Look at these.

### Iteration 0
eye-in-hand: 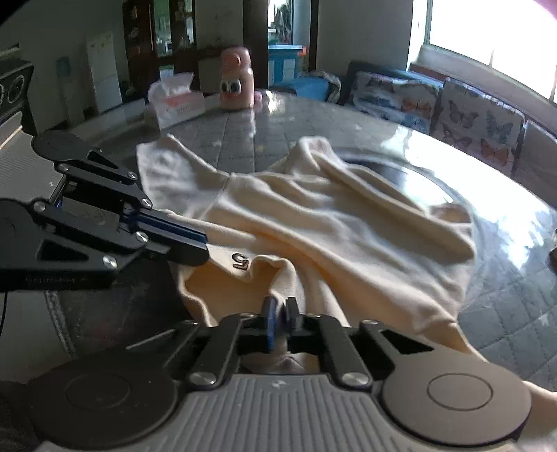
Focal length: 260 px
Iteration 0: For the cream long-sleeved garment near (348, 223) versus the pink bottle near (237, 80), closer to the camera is the cream long-sleeved garment.
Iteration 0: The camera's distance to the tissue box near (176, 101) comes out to 18.3 inches.

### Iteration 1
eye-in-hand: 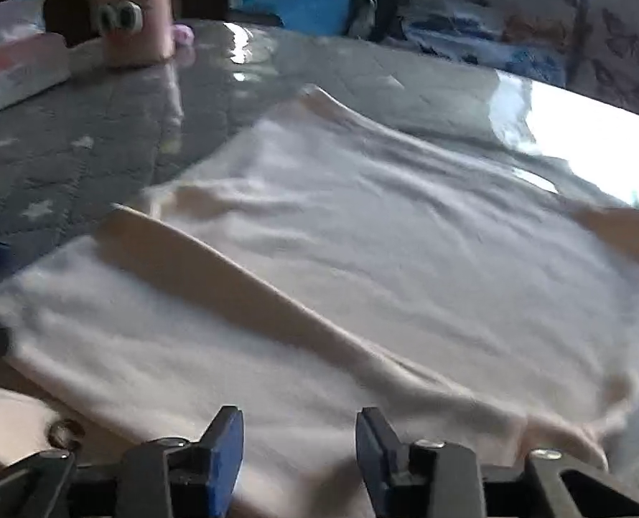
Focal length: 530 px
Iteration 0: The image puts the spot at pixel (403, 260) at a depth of 9.0 inches.
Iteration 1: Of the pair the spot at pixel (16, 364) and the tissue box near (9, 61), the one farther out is the tissue box near (9, 61).
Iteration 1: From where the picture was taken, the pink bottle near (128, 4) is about 19.1 inches away.
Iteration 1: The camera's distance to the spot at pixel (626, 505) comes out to 2.6 inches.
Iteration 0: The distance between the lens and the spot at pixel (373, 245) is 9.4 inches.
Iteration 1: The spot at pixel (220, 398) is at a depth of 7.2 inches.
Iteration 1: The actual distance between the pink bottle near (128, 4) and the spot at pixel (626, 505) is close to 22.6 inches.
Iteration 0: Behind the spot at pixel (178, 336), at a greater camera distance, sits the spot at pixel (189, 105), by 16.1 inches.
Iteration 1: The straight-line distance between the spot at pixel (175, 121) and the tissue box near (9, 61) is 8.7 inches.
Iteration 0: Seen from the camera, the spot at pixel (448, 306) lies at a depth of 7.3 inches.
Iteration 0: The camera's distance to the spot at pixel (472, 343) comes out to 6.4 inches.
